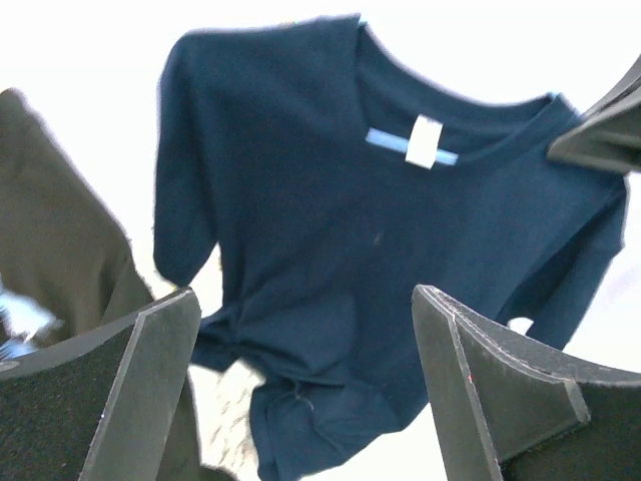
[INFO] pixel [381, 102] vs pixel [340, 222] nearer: Pixel [381, 102]
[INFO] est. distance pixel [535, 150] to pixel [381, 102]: 14.2 centimetres
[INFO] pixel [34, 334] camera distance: 32.7 centimetres
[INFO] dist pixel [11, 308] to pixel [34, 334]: 2.9 centimetres
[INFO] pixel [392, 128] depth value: 33.8 centimetres
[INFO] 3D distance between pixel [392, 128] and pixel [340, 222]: 10.9 centimetres
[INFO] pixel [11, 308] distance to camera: 32.7 centimetres
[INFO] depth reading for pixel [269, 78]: 31.6 centimetres
